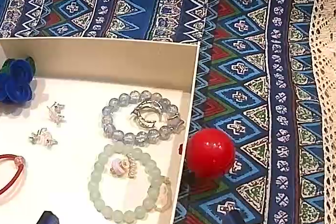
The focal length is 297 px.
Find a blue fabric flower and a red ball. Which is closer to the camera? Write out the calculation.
Blue fabric flower: at (12, 82), depth ≈ 25.3 cm
Red ball: at (210, 153), depth ≈ 18.4 cm
Compare the depths: 18.4 < 25.3
Answer: red ball
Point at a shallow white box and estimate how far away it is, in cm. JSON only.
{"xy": [94, 54], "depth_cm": 25.5}
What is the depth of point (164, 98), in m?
0.264
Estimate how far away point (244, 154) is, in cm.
22.8
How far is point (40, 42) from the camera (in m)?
0.255
